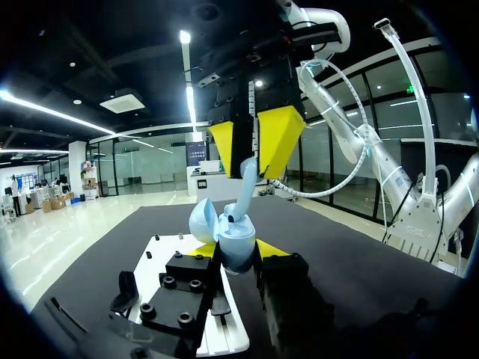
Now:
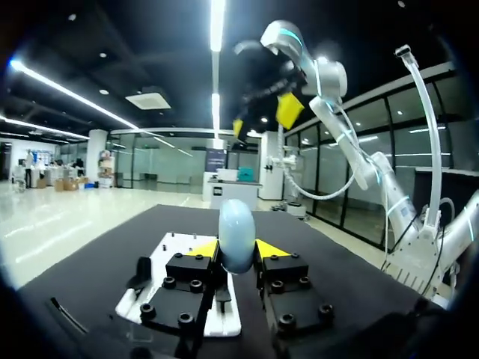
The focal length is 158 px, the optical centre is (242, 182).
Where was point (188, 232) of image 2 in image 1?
[174, 232]
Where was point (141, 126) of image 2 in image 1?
[118, 130]
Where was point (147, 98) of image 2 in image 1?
[121, 101]
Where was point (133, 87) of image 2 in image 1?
[106, 92]
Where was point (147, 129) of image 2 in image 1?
[125, 133]
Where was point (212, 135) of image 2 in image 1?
[190, 129]
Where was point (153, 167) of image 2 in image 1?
[135, 170]
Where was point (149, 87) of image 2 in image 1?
[121, 90]
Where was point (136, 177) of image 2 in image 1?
[120, 183]
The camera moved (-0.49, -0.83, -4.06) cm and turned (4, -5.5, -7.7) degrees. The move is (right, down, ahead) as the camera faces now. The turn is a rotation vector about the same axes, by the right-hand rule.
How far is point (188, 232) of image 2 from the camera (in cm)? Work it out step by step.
In image 1: (174, 232)
Lens distortion: too large to triangulate
Estimated depth: about 42.9 cm
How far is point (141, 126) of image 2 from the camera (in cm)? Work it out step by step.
In image 1: (118, 130)
Lens distortion: too large to triangulate
Estimated depth: about 413.3 cm
